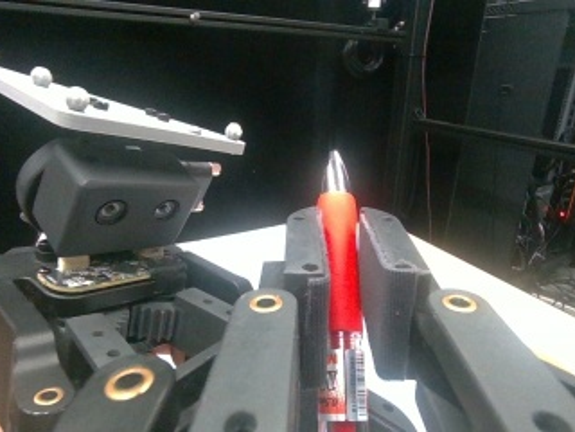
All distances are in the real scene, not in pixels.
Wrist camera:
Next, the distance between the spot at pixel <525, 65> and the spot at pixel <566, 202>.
85.6 cm
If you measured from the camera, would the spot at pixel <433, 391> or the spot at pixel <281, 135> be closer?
the spot at pixel <433, 391>
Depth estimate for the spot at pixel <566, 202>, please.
180.0 cm
